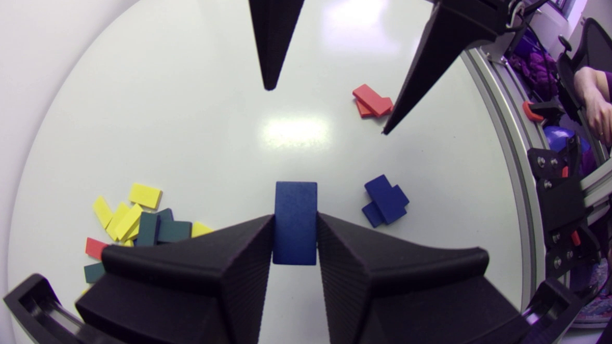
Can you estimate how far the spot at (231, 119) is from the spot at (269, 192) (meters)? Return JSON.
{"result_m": 0.096}
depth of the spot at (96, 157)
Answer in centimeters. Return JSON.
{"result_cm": 22.7}
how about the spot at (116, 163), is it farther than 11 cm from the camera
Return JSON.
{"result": true}
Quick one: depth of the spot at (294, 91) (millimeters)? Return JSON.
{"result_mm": 260}
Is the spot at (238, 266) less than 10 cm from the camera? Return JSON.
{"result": true}
